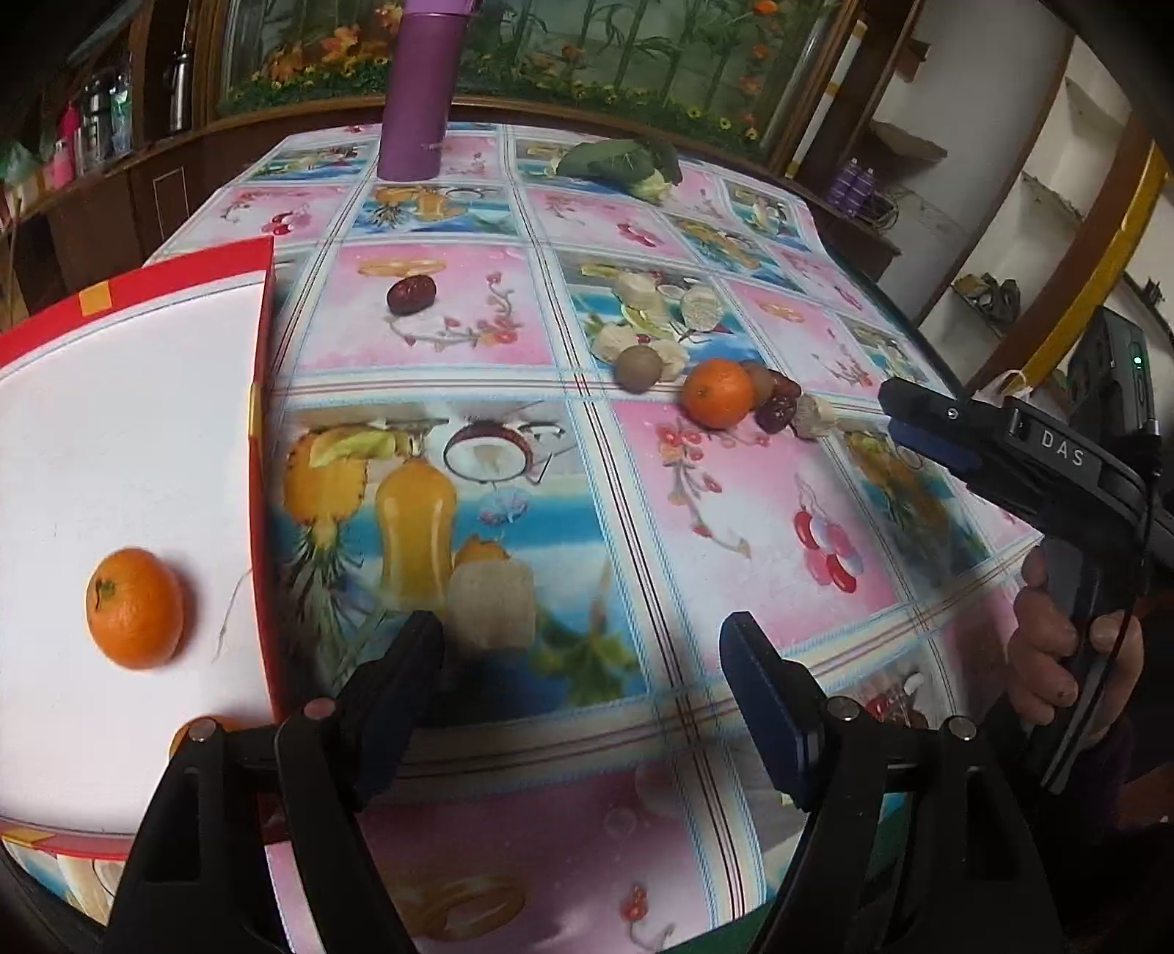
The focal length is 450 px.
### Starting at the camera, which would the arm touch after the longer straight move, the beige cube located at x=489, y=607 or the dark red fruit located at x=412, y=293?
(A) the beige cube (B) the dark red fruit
B

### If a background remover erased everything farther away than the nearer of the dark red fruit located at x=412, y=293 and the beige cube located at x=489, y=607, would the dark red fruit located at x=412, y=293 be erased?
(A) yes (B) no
A

